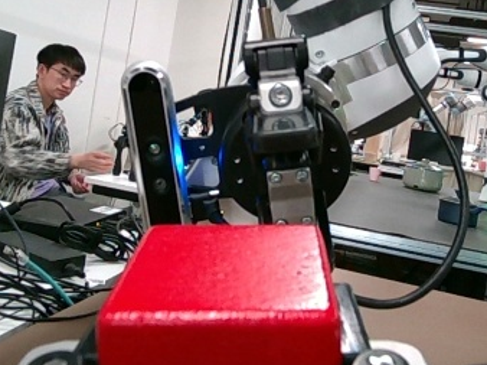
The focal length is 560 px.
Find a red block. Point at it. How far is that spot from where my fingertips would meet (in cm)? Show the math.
Where the fingertips would meet: pixel (231, 312), depth: about 16.4 cm
Red block: pixel (221, 333), depth: about 10.7 cm
Ahead = object depth - fingertip depth = 10.7 - 16.4 = -5.7 cm
Right of the fingertips: about 0.2 cm
Down from the fingertips: about -1.8 cm
Distance = sqrt(ahead^2 + right^2 + down^2) = sqrt((-5.7)^2 + 0.2^2 + (-1.8)^2) = 6.0 cm
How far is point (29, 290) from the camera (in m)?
0.811
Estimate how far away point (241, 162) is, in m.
0.326
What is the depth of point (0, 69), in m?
1.132
